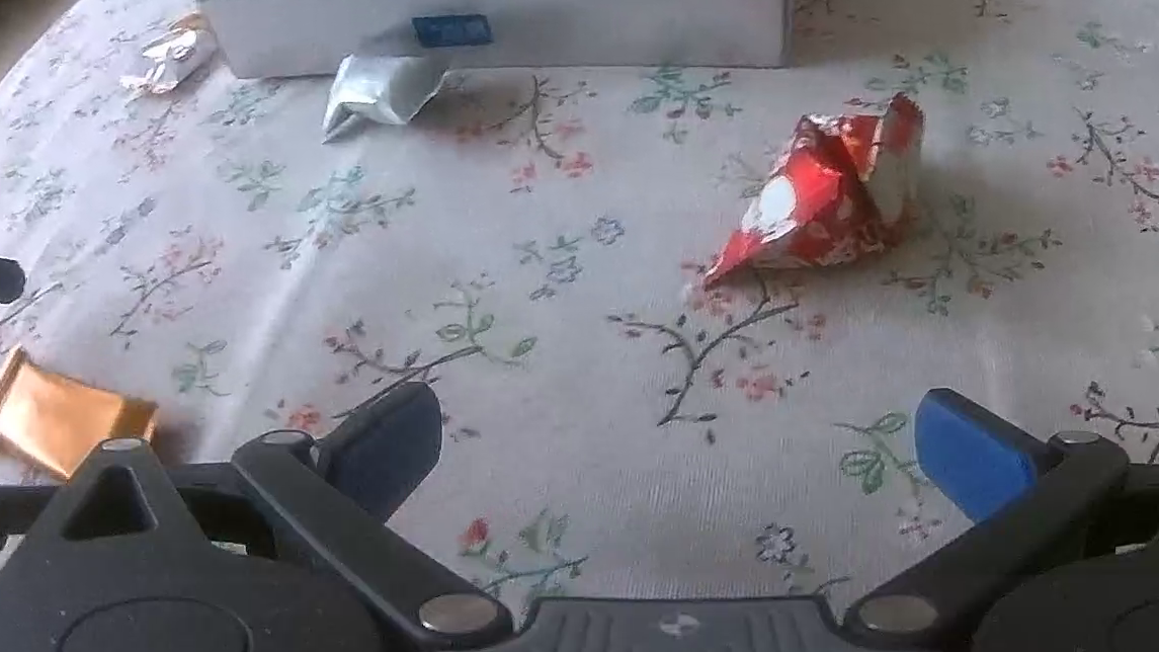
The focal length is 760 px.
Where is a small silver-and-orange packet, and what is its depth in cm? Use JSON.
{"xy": [171, 56], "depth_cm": 31.4}
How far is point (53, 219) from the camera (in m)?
0.255
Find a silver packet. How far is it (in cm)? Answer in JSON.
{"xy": [382, 96], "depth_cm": 24.7}
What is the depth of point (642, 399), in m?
0.181
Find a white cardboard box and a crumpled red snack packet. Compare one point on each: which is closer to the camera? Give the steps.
White cardboard box: at (579, 14), depth: about 26.0 cm
Crumpled red snack packet: at (823, 195), depth: about 18.1 cm
Depths: 18.1 < 26.0
Closer to the camera: crumpled red snack packet
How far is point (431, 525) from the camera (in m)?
0.158
